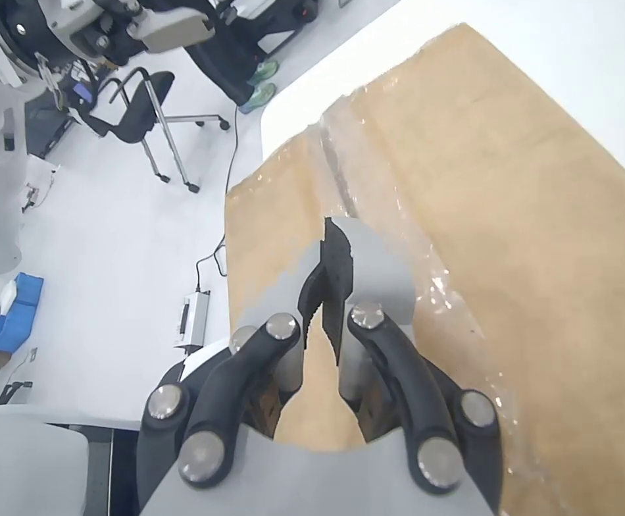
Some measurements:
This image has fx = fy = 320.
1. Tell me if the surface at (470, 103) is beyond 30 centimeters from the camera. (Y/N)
N
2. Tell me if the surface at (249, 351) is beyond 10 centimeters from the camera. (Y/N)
N
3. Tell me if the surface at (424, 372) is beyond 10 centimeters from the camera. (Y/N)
N
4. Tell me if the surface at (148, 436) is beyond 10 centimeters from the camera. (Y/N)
N
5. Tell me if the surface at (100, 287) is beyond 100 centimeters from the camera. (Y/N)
Y
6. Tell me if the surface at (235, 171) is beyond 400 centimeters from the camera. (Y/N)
N
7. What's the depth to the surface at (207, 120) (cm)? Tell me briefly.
It's 195.2 centimeters away.
